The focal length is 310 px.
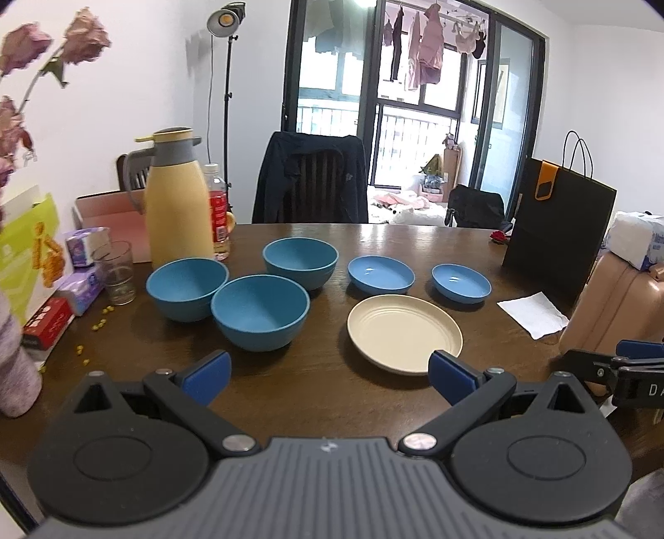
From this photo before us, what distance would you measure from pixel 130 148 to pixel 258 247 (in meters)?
0.661

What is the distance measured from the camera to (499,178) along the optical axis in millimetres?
2767

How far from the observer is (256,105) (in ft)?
5.678

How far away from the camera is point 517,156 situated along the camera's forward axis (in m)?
2.536

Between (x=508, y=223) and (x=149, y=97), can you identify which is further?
(x=508, y=223)

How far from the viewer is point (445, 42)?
255.7 cm

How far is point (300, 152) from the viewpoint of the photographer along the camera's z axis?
4.556ft

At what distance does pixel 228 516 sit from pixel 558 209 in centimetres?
85.3

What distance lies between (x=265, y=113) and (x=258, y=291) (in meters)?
1.709

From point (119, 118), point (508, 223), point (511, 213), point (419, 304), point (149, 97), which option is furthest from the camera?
point (511, 213)

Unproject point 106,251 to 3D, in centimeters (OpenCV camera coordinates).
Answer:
(-45.4, -5.5, 50.5)

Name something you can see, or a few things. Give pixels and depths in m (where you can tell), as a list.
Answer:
- bottle [218, 212]: 0.641 m
- dark jacket [274, 180]: 1.402 m
- black paper bag [556, 232]: 0.637 m
- glass [116, 271]
- cream plate [404, 333]: 0.512 m
- white napkin [533, 312]: 0.605 m

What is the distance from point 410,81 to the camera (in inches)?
112.73

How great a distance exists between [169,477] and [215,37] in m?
2.090

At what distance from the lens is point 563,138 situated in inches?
77.72

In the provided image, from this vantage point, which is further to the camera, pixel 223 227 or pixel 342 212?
pixel 342 212

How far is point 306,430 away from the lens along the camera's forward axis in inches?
13.80

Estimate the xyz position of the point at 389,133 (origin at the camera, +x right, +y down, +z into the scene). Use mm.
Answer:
(779, -1945, 3771)
